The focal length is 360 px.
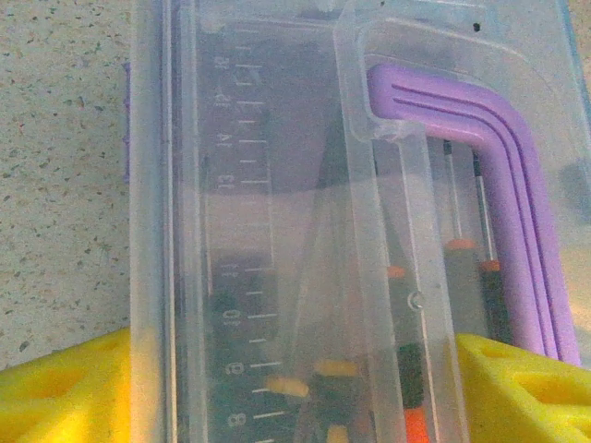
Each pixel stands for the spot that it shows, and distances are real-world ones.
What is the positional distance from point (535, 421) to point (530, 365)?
1.3 cm

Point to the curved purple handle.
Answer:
(503, 185)

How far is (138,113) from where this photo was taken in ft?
0.287

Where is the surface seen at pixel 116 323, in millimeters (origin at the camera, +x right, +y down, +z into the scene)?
(-89, 51, 178)

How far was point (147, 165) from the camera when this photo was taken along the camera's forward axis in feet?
0.281

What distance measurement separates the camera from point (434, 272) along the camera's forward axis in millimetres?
98

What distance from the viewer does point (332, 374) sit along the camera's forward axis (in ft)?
0.305

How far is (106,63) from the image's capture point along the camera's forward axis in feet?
0.658

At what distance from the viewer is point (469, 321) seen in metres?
0.127

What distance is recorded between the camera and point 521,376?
0.068 metres

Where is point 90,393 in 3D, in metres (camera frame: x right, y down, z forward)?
(-0.038, 0.032, 0.066)

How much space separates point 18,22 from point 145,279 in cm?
19.5

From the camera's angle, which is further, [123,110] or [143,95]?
[123,110]

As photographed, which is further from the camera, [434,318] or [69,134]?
[69,134]

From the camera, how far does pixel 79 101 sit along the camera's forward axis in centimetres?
19.1

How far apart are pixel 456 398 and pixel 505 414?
0.019m

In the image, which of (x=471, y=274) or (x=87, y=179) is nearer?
(x=471, y=274)

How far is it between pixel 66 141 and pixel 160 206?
0.453 feet
